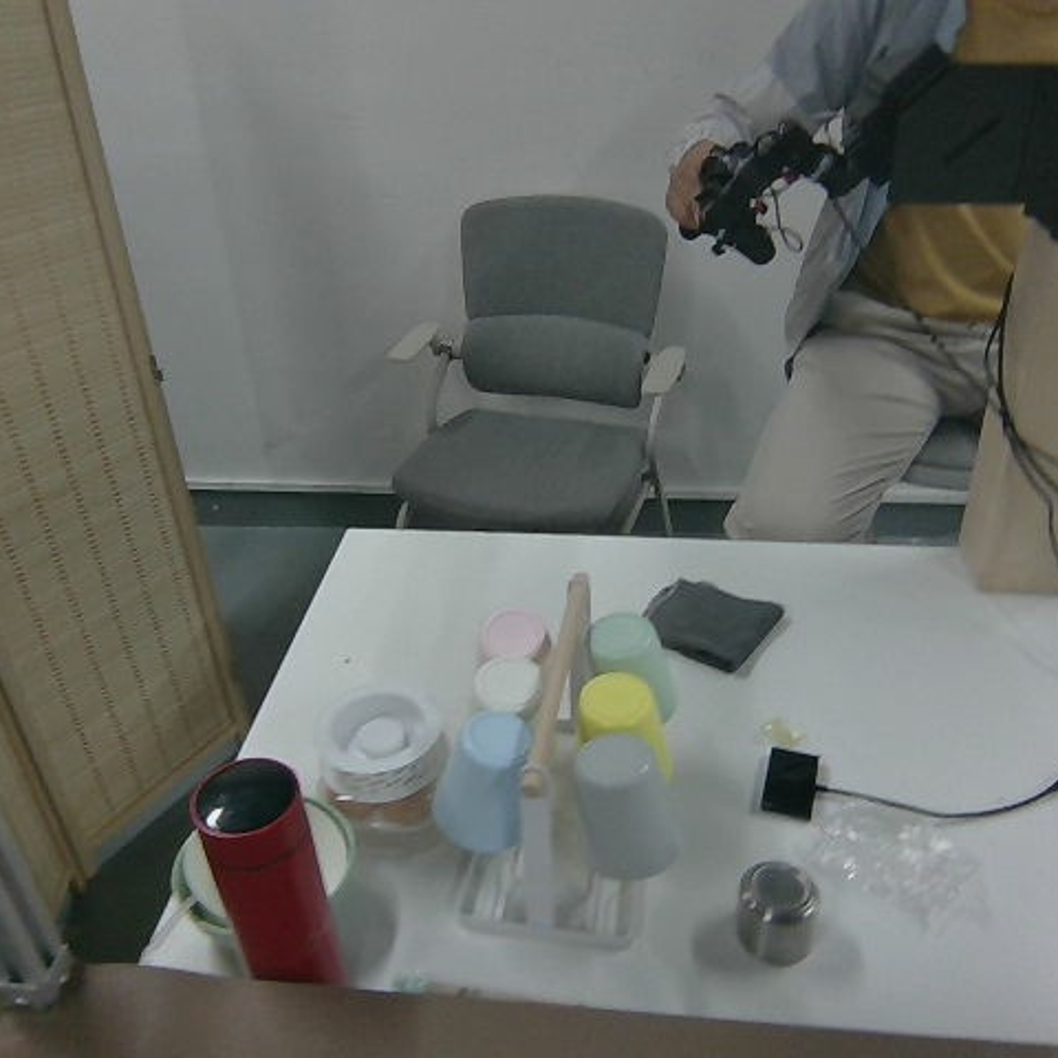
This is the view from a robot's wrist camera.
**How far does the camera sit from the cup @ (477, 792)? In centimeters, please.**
69.7

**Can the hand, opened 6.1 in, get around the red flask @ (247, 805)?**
Yes.

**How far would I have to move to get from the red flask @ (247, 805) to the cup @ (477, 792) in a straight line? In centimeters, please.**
15.1

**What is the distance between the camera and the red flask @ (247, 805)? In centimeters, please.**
64.9

